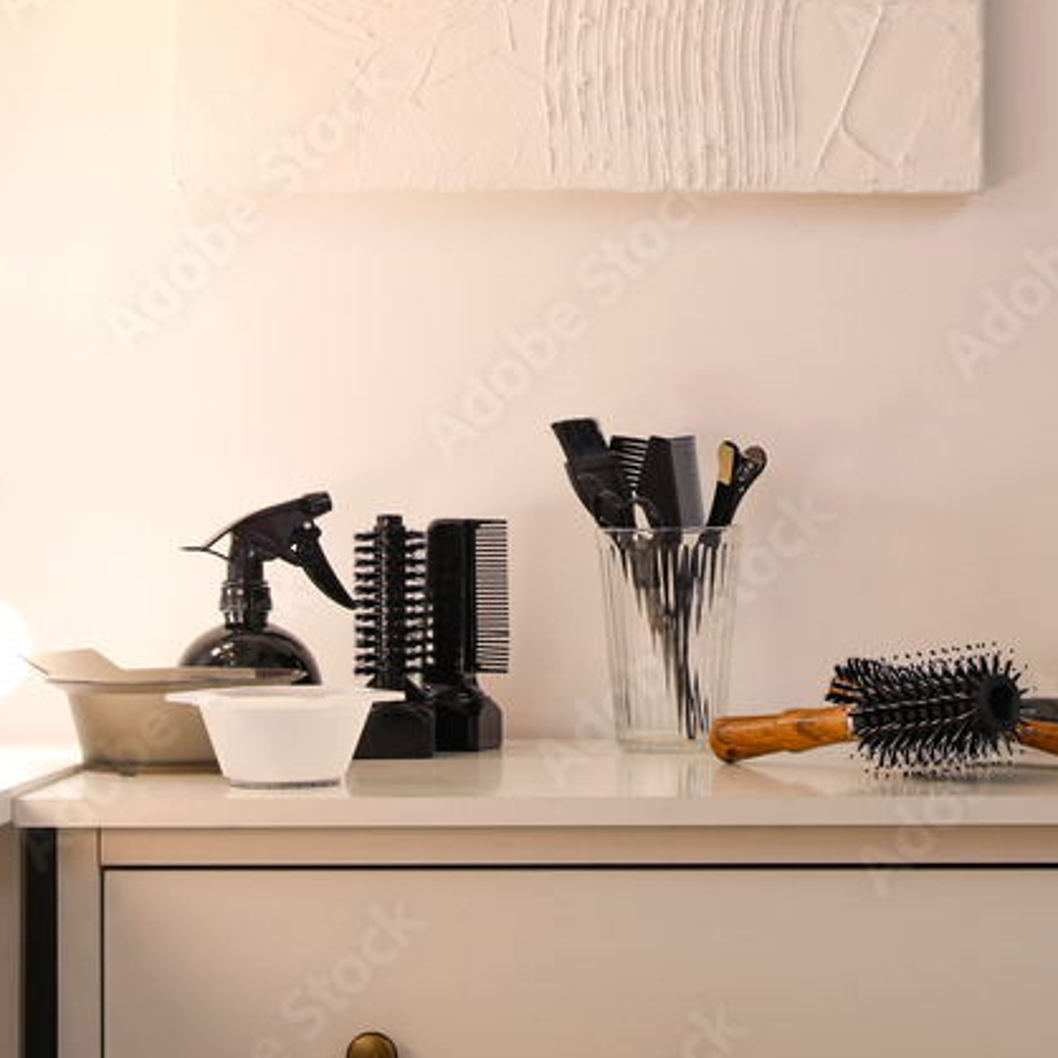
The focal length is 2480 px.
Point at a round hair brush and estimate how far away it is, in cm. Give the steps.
Pixel: (897, 715)
Endpoints: (712, 737), (1018, 699)
Size in pixels = √((1018 − 712)² + (737 − 699)²) = 308 px
Actual size ≈ 17.5 cm
Distance = focal length × actual size / size in pixels = 2480 × 17.5 / 308 = 140.9 cm
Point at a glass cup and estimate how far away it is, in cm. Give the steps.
Pixel: (669, 631)
Endpoints: (664, 750), (672, 530)
Size in pixels = √((672 − 664)² + (750 − 530)²) = 220 px
Actual size ≈ 13.4 cm
Distance = focal length × actual size / size in pixels = 2480 × 13.4 / 220 = 151.1 cm
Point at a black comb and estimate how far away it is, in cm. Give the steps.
Pixel: (466, 628)
Endpoints: (461, 750), (469, 520)
Size in pixels = √((469 − 461)² + (750 − 520)²) = 230 px
Actual size ≈ 14.3 cm
Distance = focal length × actual size / size in pixels = 2480 × 14.3 / 230 = 154.2 cm
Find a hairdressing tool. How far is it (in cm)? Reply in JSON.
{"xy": [1051, 730], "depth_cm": 142.5}
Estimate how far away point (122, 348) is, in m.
1.65
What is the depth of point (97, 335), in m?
1.65
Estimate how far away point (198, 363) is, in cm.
164.9
